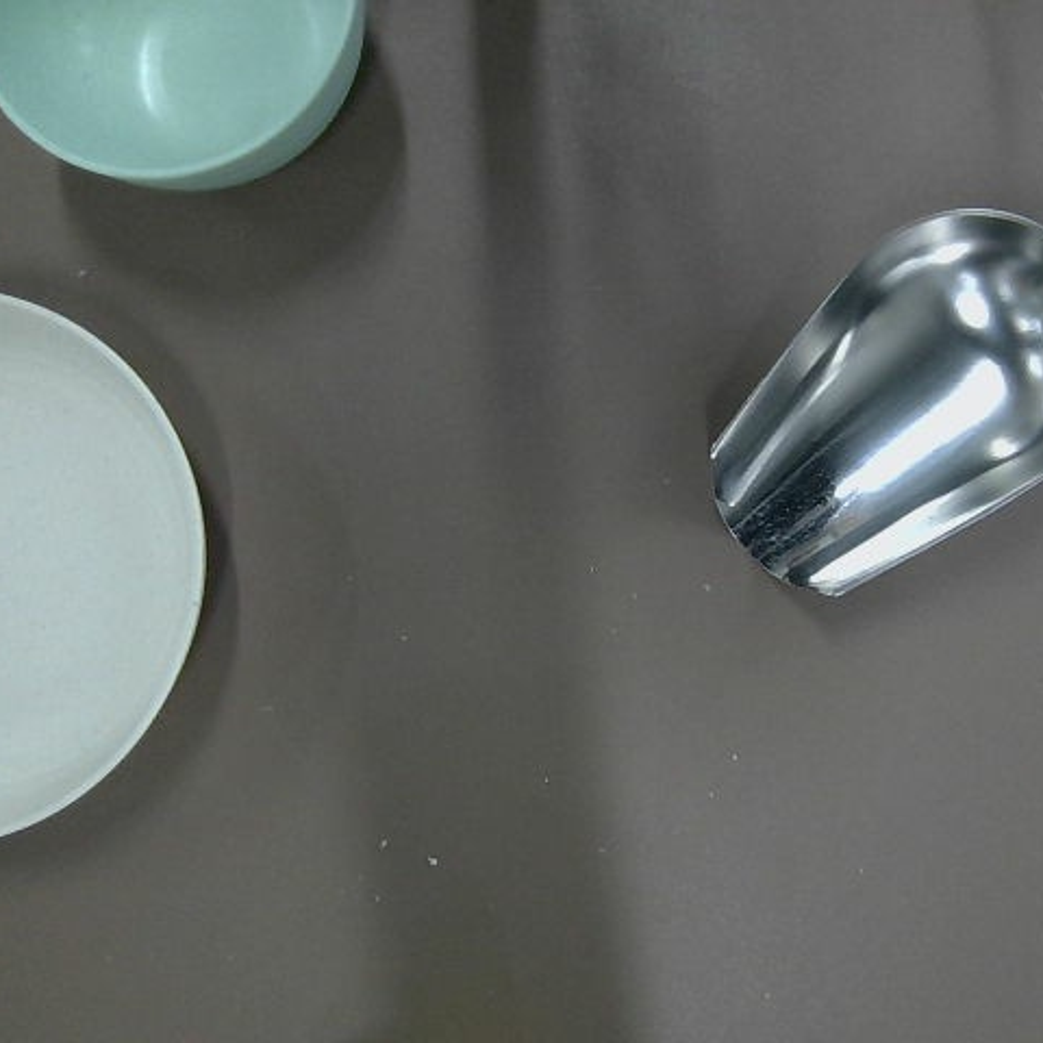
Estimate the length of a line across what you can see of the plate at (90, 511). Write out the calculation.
Real size ≈ 16.1 cm
Edge pixels: (90, 335), (90, 787)
Apparent size = 787 - 335 = 452 px
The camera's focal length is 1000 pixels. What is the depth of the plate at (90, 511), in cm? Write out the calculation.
Distance = focal length * real size / apparent size = 1000 * 16.1 / 452 = 35.6 cm
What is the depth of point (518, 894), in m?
0.371
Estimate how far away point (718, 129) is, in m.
0.386
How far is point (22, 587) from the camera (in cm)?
38.0
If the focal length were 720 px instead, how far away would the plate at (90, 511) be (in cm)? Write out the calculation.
Distance = focal length * real size / apparent size = 720 * 16.1 / 452 = 25.6 cm
